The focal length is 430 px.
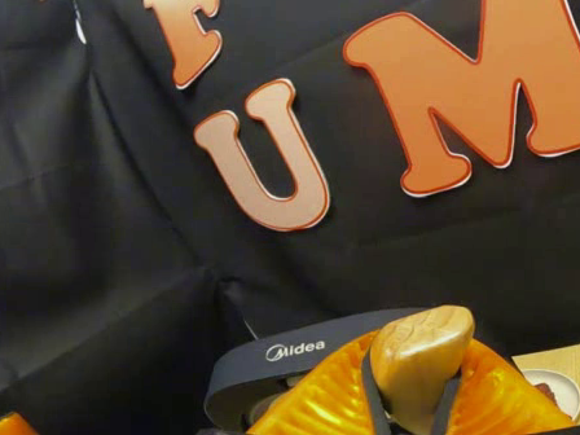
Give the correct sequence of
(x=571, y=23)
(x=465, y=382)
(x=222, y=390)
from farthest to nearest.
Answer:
1. (x=571, y=23)
2. (x=222, y=390)
3. (x=465, y=382)

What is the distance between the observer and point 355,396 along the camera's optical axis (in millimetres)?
105

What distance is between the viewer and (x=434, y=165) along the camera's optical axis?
0.60 m

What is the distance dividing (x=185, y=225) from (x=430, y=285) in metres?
0.64

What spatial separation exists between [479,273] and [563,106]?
1.145 ft

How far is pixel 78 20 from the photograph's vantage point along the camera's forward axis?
1.02m

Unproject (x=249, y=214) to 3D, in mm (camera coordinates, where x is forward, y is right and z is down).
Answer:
(937, -93, -6)

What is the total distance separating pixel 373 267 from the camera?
798 mm

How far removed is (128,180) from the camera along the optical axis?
1022 mm

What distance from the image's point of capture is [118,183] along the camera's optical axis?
3.269 feet

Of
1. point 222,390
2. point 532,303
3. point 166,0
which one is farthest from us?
point 166,0

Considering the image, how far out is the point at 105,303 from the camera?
853 mm

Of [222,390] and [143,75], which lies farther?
[143,75]

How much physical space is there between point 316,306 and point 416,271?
0.37 metres

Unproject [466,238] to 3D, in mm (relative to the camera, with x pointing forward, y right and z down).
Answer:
(636, 286, 47)

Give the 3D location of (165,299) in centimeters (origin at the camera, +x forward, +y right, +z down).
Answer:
(96.7, -31.1, 23.2)

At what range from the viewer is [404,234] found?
708 millimetres

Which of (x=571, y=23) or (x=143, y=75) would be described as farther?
(x=143, y=75)

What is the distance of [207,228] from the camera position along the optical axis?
3.456 ft

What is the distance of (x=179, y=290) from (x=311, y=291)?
0.33 m

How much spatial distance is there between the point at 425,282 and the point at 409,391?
0.66 meters

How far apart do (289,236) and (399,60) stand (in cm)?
49.5

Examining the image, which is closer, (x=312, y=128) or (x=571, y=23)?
(x=571, y=23)
